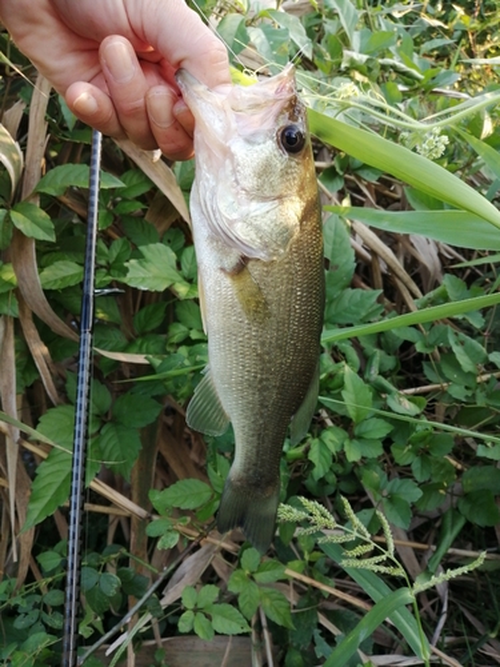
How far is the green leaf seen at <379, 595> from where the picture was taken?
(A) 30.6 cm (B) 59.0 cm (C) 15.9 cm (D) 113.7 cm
B
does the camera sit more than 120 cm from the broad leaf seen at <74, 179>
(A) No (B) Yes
A
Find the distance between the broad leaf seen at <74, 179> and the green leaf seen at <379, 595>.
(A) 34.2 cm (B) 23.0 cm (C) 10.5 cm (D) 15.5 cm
A
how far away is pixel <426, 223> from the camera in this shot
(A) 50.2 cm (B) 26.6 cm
A
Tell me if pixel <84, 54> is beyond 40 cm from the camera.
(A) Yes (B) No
A
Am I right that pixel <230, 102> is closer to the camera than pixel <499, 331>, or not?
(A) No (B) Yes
B
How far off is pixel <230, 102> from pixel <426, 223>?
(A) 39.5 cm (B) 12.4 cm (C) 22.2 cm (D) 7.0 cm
B
